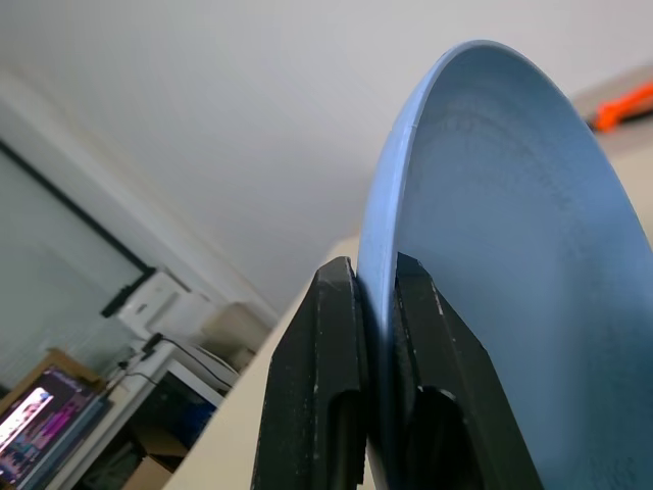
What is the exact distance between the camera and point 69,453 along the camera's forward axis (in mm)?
1113

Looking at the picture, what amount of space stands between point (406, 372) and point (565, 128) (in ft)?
0.54

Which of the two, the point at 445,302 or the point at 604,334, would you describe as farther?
the point at 604,334

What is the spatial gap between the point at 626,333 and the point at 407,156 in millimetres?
157

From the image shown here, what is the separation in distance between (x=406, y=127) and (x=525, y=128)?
0.10 metres

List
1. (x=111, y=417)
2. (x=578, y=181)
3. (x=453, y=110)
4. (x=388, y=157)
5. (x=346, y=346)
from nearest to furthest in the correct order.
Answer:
(x=346, y=346) → (x=388, y=157) → (x=453, y=110) → (x=578, y=181) → (x=111, y=417)

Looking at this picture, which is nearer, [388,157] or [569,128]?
[388,157]

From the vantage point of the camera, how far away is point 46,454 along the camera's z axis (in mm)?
1165

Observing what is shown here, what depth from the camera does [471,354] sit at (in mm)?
64

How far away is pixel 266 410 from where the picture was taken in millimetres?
60

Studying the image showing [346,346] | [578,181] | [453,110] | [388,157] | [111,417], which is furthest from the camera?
[111,417]

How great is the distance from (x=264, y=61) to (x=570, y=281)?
0.78m

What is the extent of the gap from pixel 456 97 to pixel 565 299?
106 millimetres

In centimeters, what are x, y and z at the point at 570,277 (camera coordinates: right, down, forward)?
(11.3, 1.5, 18.1)

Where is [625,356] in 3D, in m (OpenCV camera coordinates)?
(0.129, 0.048, 0.169)

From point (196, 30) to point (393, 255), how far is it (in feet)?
3.02

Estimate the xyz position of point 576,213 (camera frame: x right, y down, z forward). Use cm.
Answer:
(12.0, -1.5, 18.8)

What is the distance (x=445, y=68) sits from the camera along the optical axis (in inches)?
4.72

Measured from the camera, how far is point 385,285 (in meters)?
0.07

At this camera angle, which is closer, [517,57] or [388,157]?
[388,157]

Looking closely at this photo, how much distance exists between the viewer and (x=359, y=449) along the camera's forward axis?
61 millimetres

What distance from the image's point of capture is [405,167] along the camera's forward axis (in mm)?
81

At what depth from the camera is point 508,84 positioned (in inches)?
5.95
